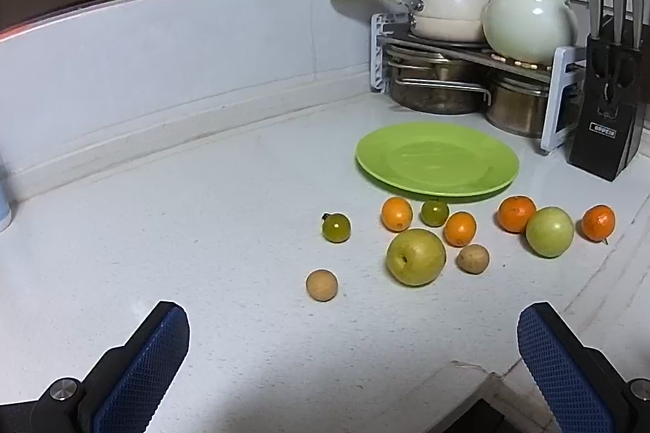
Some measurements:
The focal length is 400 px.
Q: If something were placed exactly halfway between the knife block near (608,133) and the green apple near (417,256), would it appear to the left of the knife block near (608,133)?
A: Yes.
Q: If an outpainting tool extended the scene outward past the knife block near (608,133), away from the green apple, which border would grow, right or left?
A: Right.
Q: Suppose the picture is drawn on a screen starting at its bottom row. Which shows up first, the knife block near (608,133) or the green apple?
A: The green apple.
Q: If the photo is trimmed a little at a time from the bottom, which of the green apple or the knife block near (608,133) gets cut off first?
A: The green apple.
